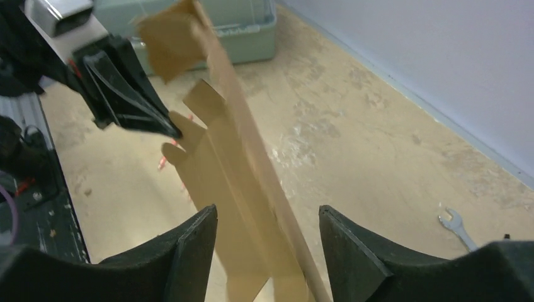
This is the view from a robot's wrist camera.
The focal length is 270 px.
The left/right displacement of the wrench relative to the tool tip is 31cm to the right.
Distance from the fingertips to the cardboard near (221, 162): 17cm.
